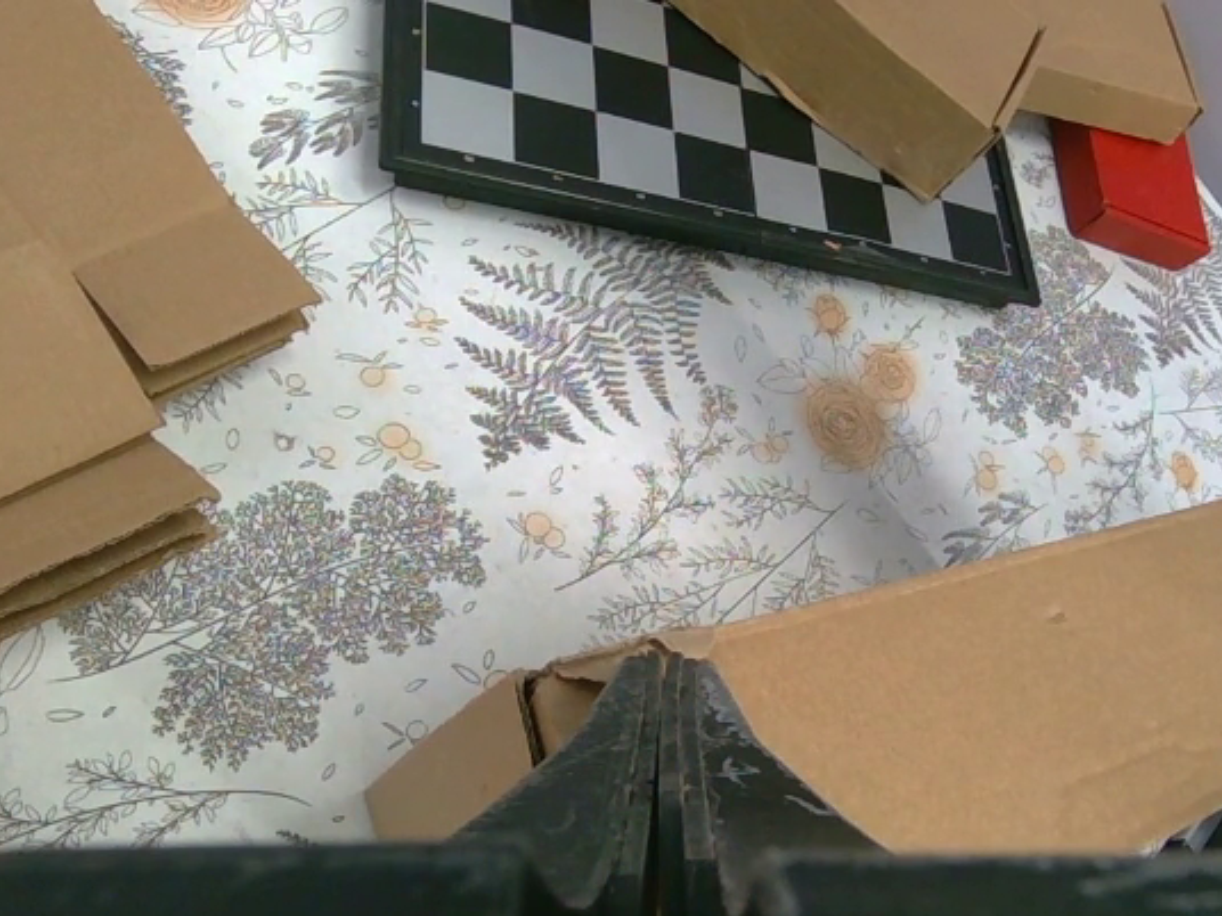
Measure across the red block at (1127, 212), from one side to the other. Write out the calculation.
Physical size ~ 6.7 cm
Edges: (1123, 253), (1136, 140)
Size in pixels = sqrt((1136 - 1123)**2 + (253 - 140)**2) = 114 px
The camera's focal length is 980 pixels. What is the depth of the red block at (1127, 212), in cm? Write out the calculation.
Distance = focal length * physical size / size in pixels = 980 * 6.7 / 114 = 57.6 cm
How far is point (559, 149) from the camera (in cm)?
39.4
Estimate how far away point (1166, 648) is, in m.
0.200
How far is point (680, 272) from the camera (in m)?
0.424
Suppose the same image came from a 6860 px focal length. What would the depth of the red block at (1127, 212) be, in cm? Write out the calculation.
Distance = focal length * physical size / size in pixels = 6860 * 6.7 / 114 = 403.2 cm
